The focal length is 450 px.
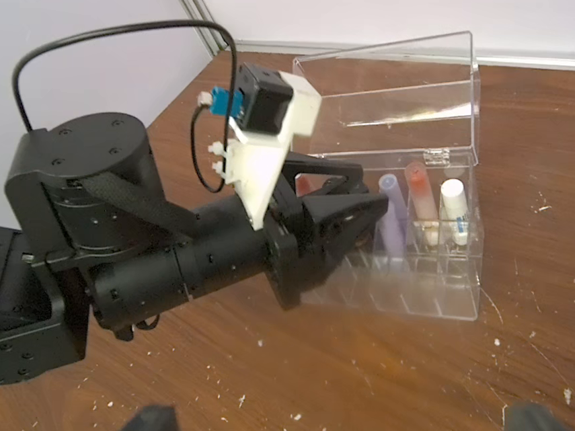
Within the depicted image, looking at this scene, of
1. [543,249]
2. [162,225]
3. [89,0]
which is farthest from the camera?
[89,0]

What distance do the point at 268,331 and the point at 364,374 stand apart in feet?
0.36

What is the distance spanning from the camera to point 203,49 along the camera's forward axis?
92.7cm

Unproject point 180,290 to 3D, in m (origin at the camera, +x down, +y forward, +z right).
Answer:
(0.044, 0.303, -0.067)

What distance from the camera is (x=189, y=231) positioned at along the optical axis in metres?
0.30

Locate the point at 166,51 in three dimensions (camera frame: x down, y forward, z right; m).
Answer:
(-0.300, 0.868, -0.231)

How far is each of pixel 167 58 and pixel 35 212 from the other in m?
0.69

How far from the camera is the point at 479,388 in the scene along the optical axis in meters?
0.36

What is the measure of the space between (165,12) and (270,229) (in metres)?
0.69

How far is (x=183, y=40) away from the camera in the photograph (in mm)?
891

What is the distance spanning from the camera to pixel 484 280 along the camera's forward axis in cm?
40.8

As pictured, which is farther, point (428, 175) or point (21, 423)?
point (21, 423)

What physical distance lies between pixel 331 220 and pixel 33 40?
2.014 feet

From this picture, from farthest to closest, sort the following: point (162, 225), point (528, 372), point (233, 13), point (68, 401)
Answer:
point (233, 13)
point (68, 401)
point (528, 372)
point (162, 225)

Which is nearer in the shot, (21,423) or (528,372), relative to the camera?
(528,372)

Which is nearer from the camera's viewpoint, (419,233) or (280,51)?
(419,233)

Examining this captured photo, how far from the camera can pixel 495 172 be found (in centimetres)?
47.5

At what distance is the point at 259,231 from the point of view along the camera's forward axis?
0.31 m

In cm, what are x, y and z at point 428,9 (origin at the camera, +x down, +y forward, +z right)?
(-26.5, 58.6, 19.6)

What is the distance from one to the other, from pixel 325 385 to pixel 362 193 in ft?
0.54

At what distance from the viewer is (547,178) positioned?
1.458ft

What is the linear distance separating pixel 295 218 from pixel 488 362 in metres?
0.20

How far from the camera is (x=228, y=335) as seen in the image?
48.4 cm
